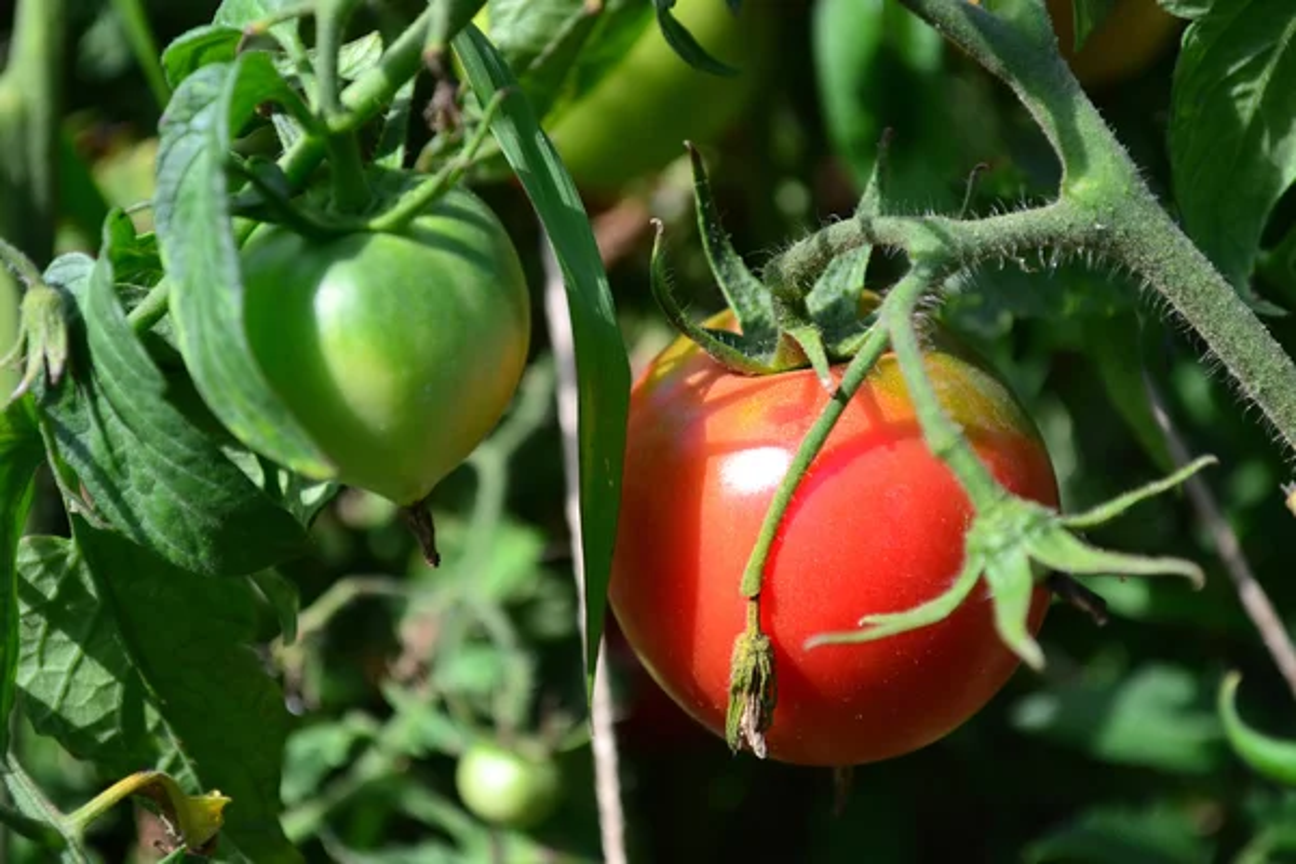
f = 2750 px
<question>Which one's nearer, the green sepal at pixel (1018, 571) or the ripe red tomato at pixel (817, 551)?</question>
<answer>the green sepal</answer>
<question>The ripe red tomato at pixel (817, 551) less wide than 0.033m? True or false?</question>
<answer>false</answer>
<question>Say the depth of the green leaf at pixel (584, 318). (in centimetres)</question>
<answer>~43.3cm</answer>
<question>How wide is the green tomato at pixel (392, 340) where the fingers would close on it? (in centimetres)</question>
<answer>~4.2cm</answer>
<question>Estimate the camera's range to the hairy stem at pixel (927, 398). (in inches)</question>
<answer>~16.3in</answer>
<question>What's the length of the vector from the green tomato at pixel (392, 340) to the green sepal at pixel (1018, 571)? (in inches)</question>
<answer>~3.8in</answer>
